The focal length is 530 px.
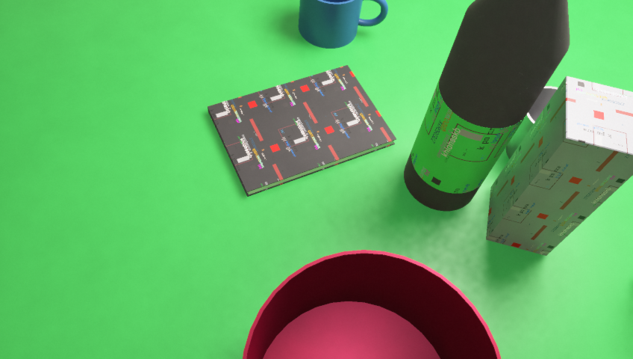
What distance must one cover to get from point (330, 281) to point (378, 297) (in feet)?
0.209

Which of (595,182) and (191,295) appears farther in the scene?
(191,295)

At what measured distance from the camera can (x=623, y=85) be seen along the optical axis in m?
0.742

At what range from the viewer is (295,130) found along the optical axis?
641 millimetres

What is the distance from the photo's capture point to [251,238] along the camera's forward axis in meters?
0.572

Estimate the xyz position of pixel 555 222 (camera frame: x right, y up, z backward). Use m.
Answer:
(0.241, -0.043, -0.532)

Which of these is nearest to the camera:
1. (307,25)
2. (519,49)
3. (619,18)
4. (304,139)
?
(519,49)

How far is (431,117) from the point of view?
20.65 inches

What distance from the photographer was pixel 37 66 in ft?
2.226

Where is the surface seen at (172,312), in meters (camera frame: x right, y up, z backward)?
(-0.142, -0.131, -0.523)

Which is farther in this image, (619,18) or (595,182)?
(619,18)

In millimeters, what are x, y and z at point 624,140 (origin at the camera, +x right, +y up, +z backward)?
(254, 32, -436)

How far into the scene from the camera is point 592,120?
0.445 meters

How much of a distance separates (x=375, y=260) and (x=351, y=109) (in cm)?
26.1

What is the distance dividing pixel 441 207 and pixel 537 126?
141mm

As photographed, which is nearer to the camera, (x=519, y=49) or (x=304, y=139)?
(x=519, y=49)

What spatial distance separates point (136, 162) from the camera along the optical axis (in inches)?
24.11

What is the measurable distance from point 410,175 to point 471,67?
0.189 meters

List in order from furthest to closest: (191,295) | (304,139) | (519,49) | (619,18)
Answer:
(619,18) → (304,139) → (191,295) → (519,49)

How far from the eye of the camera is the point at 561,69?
0.749 m

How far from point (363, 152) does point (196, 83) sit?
0.773 feet

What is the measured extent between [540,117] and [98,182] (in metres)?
0.475

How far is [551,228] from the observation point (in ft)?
1.779
